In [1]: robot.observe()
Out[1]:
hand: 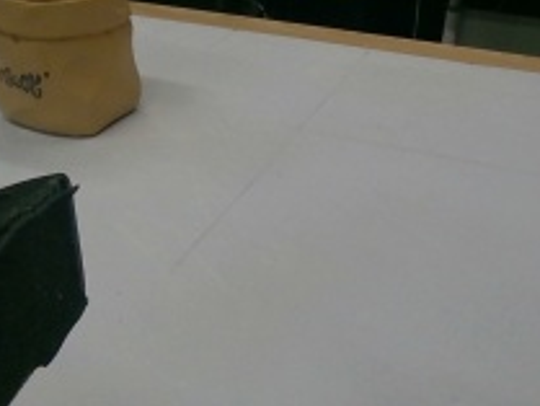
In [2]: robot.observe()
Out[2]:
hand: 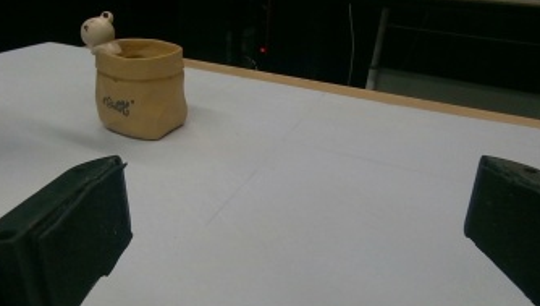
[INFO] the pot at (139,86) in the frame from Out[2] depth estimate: 0.299m
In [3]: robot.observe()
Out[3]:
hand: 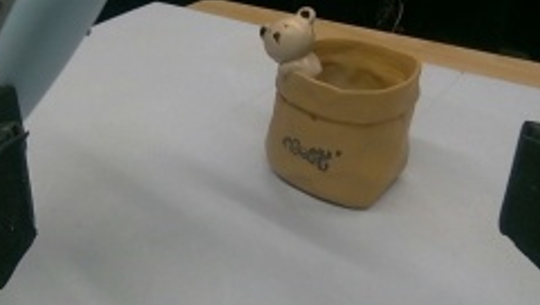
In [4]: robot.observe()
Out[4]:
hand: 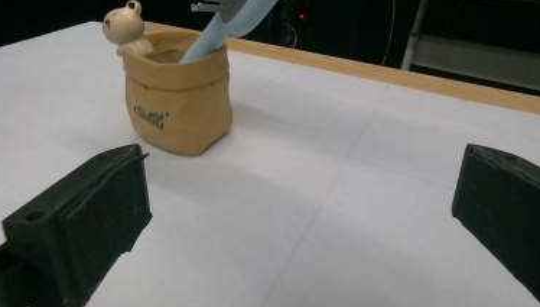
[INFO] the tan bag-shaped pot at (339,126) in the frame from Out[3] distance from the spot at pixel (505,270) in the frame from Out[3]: 0.105m
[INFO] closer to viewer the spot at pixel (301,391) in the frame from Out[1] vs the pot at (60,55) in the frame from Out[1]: the spot at pixel (301,391) in the frame from Out[1]
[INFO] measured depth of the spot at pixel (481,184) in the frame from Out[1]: 0.274m
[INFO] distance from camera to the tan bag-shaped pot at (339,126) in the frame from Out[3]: 0.257m
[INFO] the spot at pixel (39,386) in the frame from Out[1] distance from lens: 0.184m
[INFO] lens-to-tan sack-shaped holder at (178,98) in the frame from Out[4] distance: 0.216m
